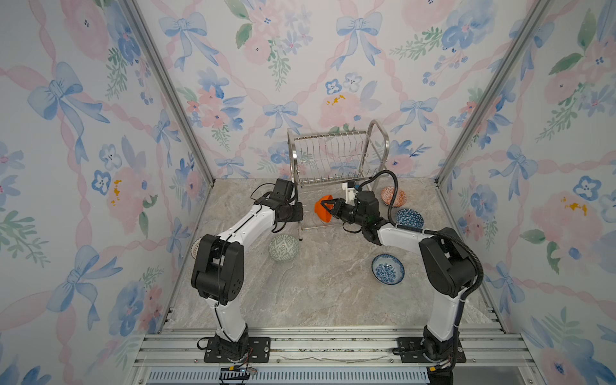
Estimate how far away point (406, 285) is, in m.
0.891
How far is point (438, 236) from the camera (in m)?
0.566
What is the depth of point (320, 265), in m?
0.941
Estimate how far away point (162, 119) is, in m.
0.870
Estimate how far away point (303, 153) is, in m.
1.141
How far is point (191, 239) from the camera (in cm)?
107.0
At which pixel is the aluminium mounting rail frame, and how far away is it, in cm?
(295, 360), 74.3 cm
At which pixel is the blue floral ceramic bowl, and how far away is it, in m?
(387, 269), 0.915 m
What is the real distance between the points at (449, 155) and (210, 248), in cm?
111.5
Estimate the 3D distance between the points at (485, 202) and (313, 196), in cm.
71.1
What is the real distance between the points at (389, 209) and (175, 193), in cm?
82.1
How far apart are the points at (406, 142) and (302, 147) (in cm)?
48.0
